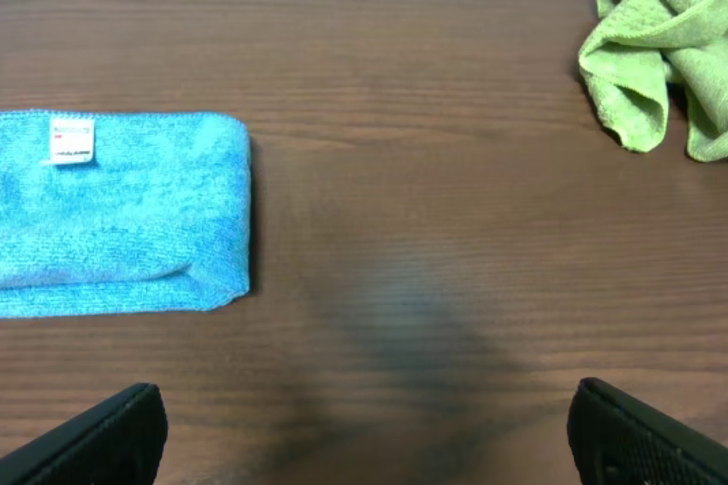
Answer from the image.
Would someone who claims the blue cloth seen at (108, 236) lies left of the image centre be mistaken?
No
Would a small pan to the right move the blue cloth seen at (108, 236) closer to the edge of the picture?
Yes
